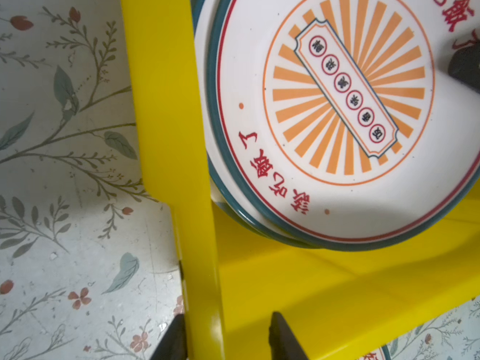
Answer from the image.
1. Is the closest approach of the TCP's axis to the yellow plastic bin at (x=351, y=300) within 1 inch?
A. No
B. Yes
A
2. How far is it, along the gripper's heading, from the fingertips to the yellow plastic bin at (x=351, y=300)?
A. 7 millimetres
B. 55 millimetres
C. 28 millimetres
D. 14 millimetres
C
